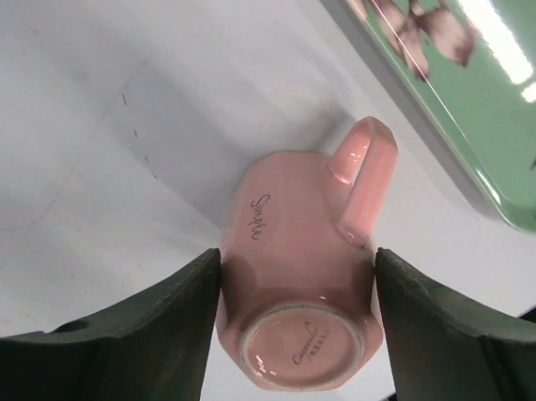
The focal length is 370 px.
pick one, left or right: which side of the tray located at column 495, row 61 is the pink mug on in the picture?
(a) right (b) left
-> b
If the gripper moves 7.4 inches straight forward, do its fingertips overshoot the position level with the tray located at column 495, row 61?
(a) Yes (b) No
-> a
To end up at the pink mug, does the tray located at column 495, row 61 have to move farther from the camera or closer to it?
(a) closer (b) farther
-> a
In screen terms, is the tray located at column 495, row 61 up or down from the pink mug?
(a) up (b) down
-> a
